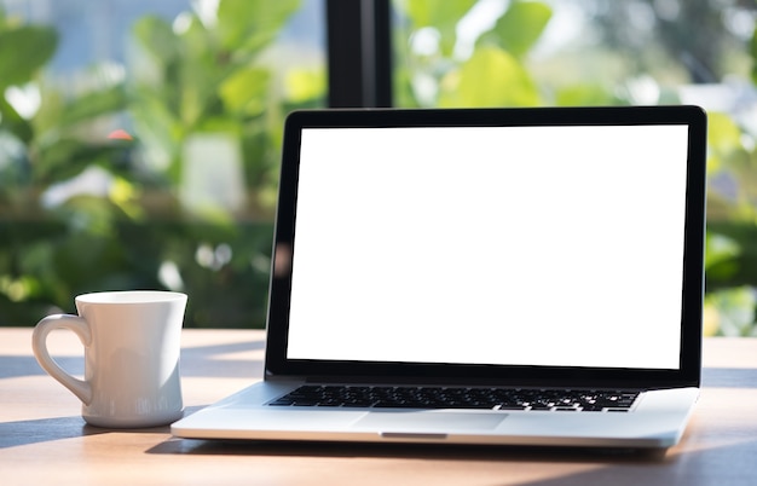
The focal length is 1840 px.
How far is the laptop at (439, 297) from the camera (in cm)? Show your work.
Endpoints: (170, 427), (682, 438)
Physical size ≈ 35.2 cm
Apparent size = √((682 - 170)² + (438 - 427)²) = 512 px
Depth = focal length · physical size / apparent size = 1840 · 35.2 / 512 = 126.5 cm
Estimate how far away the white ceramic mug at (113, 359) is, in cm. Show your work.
Endpoints: (33, 352), (180, 352)
Physical size ≈ 9.6 cm
Apparent size = 180 - 33 = 147 px
Depth = focal length · physical size / apparent size = 1840 · 9.6 / 147 = 120.2 cm
